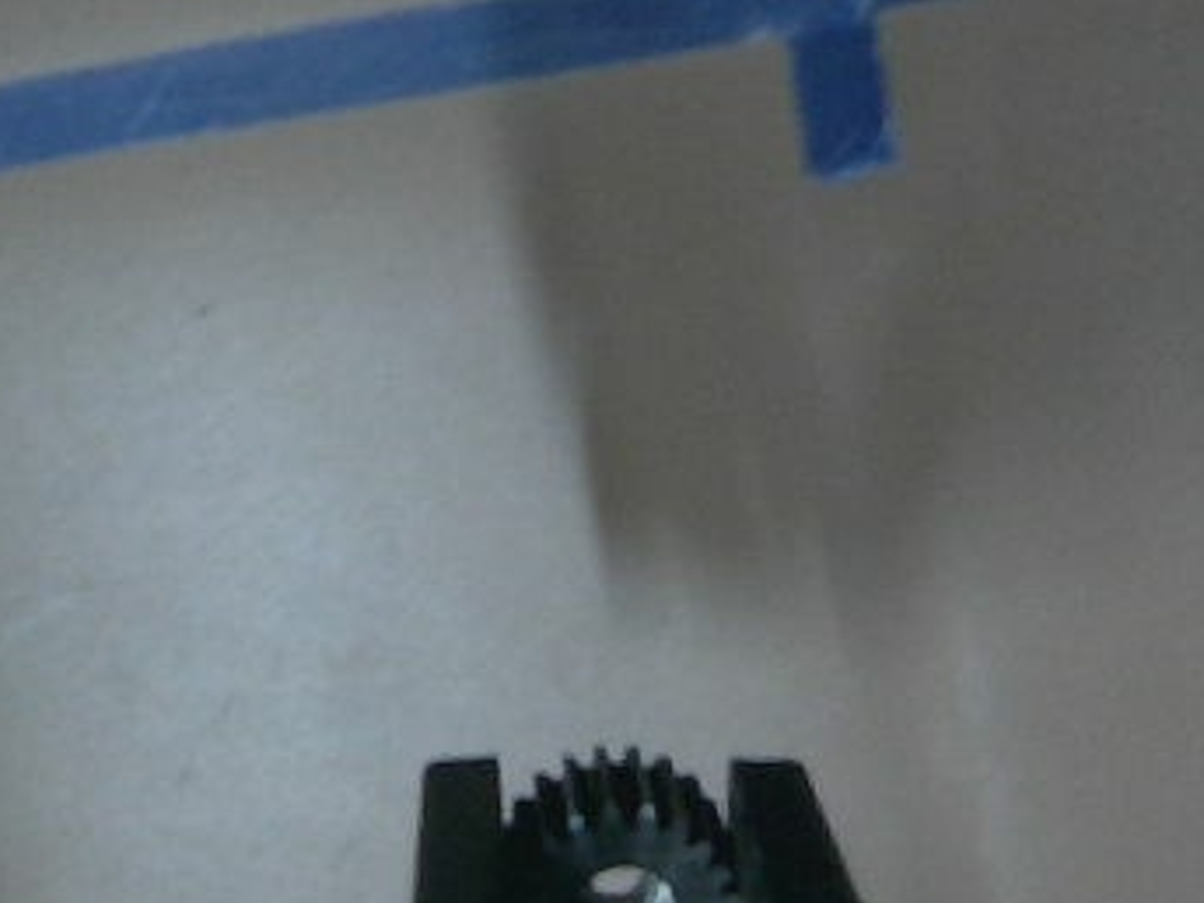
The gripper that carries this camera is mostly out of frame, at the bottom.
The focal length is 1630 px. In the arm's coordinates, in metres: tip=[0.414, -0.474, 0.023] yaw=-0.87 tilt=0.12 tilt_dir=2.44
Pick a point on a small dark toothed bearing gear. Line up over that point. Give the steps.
Small dark toothed bearing gear: pixel (621, 880)
Where the gripper would land: (613, 862)
Offset right in the picture ≈ 0.001 m
Offset up in the picture ≈ 0.004 m
Picture right, in the arm's axes = (cos(yaw), sin(yaw)) = (cos(-0.87), sin(-0.87)) = (0.645, -0.764)
Picture up, in the arm's axes = (-sin(yaw), cos(yaw)) = (0.764, 0.645)
Move = offset right × picture right + offset up × picture up = 0.001 × (0.645, -0.764) + 0.004 × (0.764, 0.645) = (0.004, 0.002) m
Goal = tip + move = (0.414, -0.474) + (0.004, 0.002) = (0.418, -0.472) m
Distance to move = √(0.004² + 0.002²) = 0.004 m
Lined up already (within 0.02 m)? 0.004 < 0.02, so yes
